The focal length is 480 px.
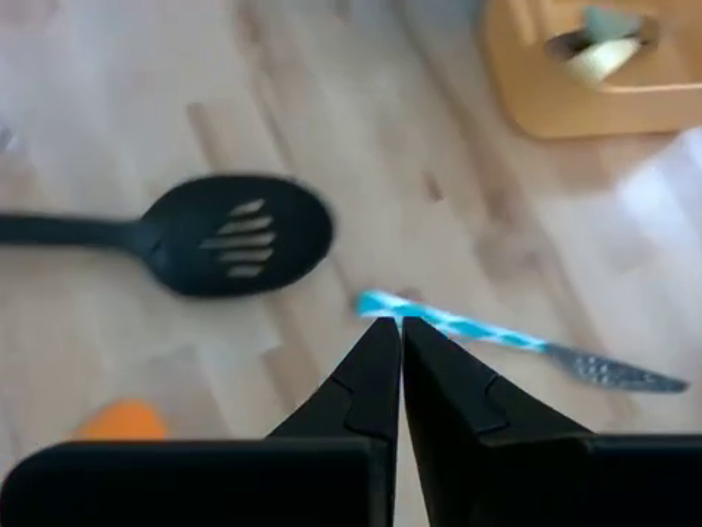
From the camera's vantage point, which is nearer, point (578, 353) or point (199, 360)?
point (199, 360)

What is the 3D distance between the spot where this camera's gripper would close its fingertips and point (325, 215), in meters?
0.152

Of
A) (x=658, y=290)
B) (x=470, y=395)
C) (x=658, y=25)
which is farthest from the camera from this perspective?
(x=658, y=25)

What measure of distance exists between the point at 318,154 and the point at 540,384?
7.74 inches

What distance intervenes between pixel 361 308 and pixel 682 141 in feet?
0.983

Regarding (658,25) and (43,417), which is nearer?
(43,417)

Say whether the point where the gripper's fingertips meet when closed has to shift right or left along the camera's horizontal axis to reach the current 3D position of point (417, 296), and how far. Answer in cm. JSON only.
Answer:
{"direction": "right", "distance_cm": 2.7}

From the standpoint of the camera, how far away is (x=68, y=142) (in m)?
0.268

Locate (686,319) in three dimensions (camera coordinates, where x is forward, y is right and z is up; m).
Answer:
(0.323, 0.233, -0.039)

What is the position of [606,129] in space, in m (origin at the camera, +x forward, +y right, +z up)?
(0.329, 0.180, 0.094)

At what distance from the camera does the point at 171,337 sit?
0.253m

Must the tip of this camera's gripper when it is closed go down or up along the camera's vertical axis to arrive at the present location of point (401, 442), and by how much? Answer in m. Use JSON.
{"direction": "down", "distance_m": 0.081}

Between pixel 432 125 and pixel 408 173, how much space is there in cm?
4.2

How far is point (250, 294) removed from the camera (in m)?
0.250

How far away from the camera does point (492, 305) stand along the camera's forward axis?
0.296m

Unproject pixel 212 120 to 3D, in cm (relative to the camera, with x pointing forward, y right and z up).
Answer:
(29.0, -8.4, 8.6)

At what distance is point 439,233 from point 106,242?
0.622ft

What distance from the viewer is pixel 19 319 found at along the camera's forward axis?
24.0 cm

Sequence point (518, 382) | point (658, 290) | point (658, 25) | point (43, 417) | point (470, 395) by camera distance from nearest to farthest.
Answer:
point (470, 395) → point (43, 417) → point (518, 382) → point (658, 290) → point (658, 25)

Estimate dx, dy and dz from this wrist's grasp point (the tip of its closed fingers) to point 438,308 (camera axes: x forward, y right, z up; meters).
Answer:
(0.179, 0.039, -0.009)

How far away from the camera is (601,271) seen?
31.9 centimetres

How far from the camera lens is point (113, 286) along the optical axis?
0.831 feet

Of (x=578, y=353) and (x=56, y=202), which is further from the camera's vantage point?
(x=578, y=353)

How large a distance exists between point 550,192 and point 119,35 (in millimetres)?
297

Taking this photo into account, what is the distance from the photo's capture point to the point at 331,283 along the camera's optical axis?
0.278m

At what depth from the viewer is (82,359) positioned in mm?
241

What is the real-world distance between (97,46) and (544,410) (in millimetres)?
323
